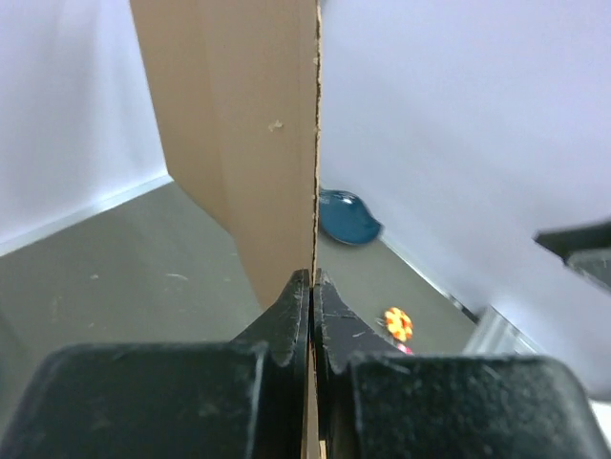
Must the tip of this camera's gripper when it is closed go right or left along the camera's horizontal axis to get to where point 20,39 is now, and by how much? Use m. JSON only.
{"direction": "left", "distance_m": 0.362}

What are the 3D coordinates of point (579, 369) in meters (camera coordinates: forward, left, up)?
(0.824, -0.600, -0.311)

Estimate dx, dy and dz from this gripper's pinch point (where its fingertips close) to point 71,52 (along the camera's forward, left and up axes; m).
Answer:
(0.365, 0.335, 0.267)

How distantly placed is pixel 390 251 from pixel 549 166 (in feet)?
1.238

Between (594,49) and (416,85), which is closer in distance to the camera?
(594,49)

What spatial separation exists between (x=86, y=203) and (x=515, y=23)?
32.47 inches

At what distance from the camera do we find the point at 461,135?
72.9 centimetres

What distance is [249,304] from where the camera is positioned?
709 millimetres

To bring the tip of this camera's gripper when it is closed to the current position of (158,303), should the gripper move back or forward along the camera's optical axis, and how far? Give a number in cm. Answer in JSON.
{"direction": "forward", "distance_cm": 50.8}

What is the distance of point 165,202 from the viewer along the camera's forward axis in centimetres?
79.2

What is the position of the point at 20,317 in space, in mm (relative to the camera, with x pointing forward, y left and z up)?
(576, 453, -137)

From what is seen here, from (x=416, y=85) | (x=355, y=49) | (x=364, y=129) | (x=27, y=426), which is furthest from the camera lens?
(x=364, y=129)

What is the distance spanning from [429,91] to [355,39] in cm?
19.7

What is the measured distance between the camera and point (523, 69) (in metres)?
0.610

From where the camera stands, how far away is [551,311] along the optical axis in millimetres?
797

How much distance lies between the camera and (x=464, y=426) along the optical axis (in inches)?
1.16

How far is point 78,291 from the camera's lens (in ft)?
2.060

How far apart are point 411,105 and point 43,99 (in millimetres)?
644

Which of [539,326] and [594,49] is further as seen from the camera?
[539,326]

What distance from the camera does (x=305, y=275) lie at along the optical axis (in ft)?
0.445

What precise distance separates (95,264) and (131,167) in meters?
0.209

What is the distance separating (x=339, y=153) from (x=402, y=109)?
0.217 metres

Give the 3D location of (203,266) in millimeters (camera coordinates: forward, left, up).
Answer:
(728, 208, -70)

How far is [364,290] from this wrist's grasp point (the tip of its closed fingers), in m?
0.680

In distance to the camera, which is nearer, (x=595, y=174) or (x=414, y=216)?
(x=595, y=174)

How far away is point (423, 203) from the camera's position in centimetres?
85.7

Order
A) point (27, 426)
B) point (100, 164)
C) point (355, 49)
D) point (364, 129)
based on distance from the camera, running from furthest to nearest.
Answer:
point (364, 129)
point (355, 49)
point (100, 164)
point (27, 426)
